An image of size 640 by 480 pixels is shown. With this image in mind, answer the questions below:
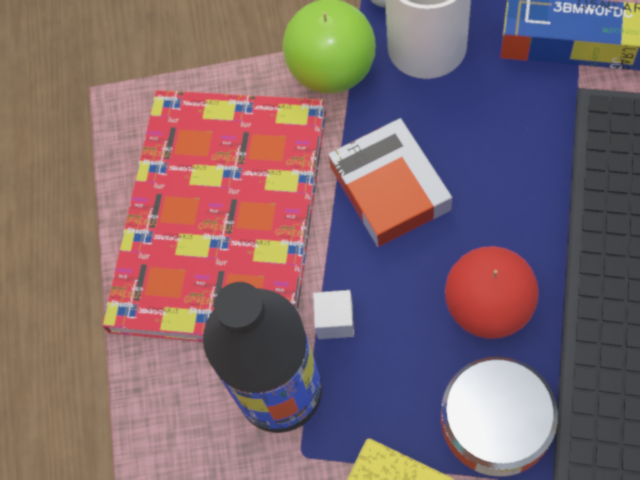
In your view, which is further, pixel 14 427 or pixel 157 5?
pixel 157 5

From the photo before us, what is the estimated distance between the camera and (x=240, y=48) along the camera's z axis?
2.047m

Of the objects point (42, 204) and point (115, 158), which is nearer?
point (115, 158)

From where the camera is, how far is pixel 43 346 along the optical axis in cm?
180.6

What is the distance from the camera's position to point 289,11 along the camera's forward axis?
2076 millimetres

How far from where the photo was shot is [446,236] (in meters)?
0.807

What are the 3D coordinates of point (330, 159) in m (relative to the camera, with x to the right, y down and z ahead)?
(0.009, -0.069, 0.823)

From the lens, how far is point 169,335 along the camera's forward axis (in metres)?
0.790

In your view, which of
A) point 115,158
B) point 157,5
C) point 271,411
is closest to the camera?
point 271,411

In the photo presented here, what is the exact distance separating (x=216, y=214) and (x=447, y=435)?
268 mm

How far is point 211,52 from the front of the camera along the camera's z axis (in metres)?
2.050

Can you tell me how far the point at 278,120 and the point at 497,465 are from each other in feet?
1.153

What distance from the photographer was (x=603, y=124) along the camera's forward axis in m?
0.818

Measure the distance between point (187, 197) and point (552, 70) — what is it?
13.65 inches

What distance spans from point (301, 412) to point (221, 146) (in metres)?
0.254

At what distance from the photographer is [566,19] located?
33.11 inches

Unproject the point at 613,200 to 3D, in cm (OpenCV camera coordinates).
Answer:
(24.2, -3.3, 78.8)
